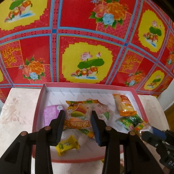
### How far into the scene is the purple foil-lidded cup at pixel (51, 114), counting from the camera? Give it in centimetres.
approximately 14.7 cm

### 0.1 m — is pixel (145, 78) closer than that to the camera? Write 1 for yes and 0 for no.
0

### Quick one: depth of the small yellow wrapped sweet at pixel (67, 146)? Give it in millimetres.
approximately 112 mm

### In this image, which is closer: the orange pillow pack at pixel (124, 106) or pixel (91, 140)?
pixel (91, 140)

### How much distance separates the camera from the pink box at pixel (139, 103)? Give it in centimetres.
approximately 21.9 cm

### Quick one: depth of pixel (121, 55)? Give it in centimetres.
approximately 16.9 cm

